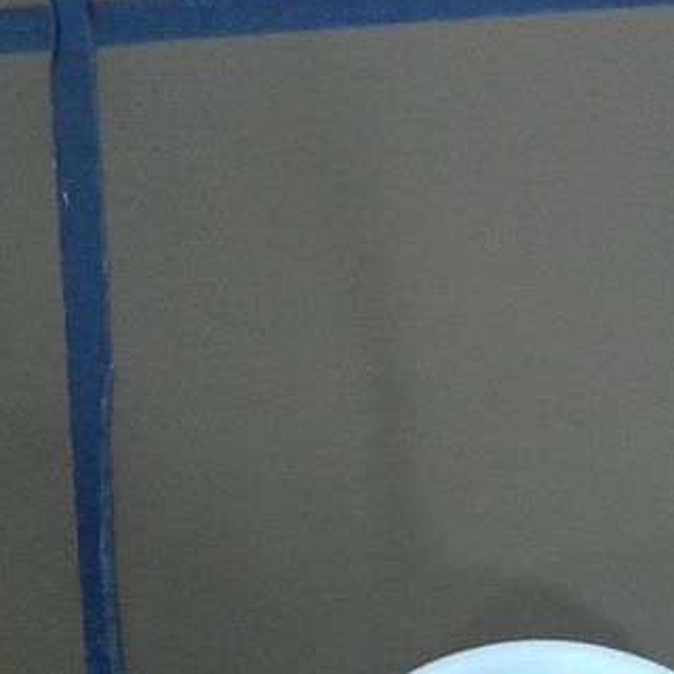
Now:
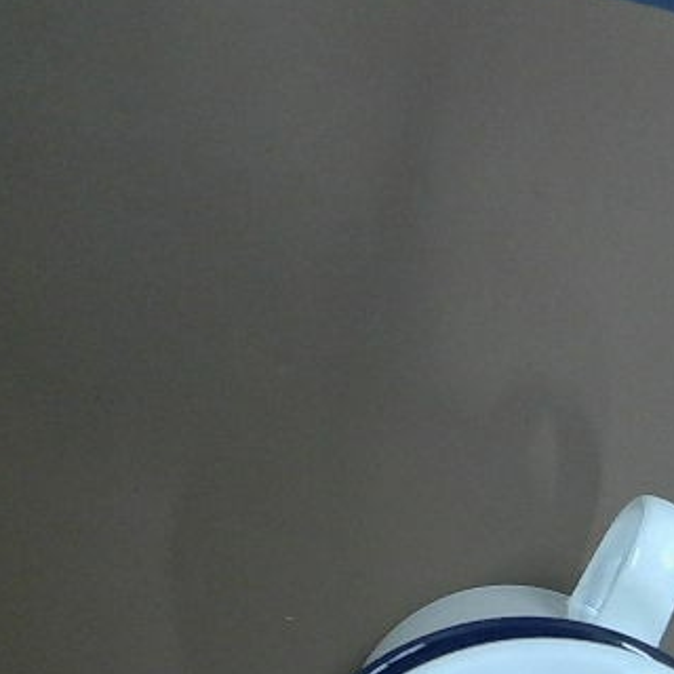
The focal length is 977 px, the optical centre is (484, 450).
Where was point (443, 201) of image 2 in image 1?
out of view
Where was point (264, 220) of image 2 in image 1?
out of view
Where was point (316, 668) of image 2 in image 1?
out of view
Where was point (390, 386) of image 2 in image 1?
out of view
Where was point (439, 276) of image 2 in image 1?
out of view
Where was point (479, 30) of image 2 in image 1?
out of view
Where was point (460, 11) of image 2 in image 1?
out of view
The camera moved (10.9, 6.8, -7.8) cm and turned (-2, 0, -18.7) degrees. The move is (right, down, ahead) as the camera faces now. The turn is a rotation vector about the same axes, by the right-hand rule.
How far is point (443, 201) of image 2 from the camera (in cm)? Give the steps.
Same point in image 1: out of view, so can't triangulate
Estimated depth ≈ 29.2 cm
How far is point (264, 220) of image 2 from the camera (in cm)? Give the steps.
Same point in image 1: out of view, so can't triangulate
Estimated depth ≈ 29.1 cm
